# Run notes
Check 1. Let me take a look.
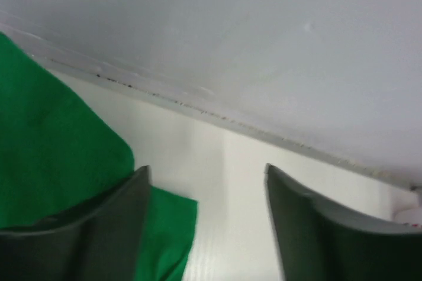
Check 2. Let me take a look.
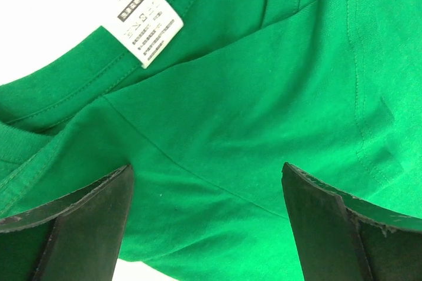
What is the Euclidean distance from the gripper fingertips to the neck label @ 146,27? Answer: ~83 mm
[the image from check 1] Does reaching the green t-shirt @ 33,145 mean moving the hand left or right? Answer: Left
